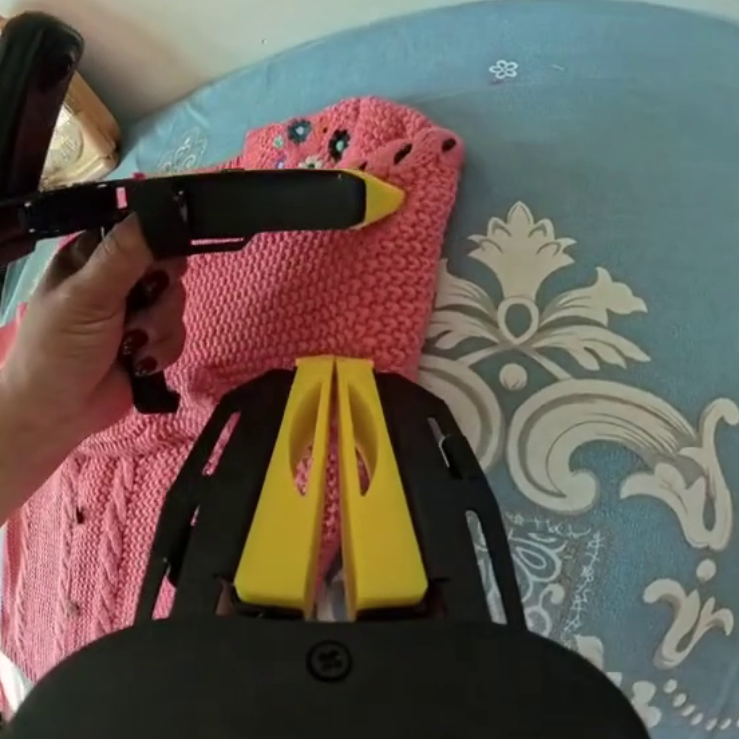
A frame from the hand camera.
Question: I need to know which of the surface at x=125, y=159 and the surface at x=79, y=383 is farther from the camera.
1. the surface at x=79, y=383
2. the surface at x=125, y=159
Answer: 2

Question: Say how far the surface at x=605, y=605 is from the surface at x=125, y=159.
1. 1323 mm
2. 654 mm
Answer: 2

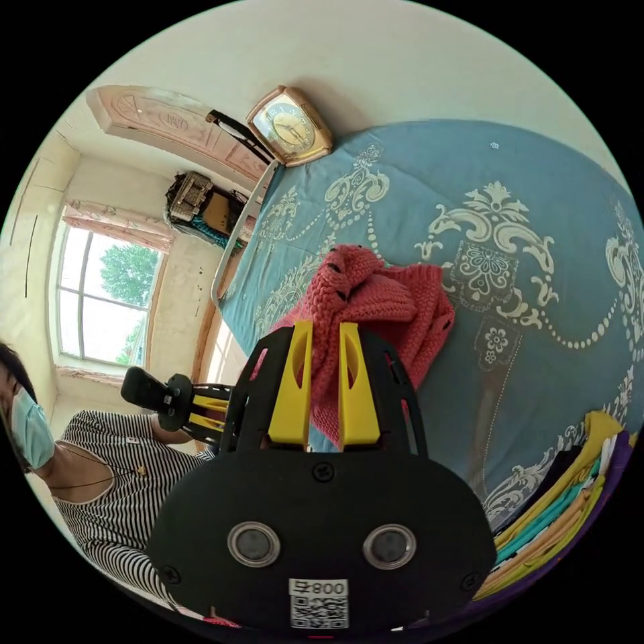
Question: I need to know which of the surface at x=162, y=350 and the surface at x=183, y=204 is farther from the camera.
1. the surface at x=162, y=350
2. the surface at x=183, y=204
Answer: 1

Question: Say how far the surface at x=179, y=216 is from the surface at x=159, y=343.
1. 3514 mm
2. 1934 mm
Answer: 2

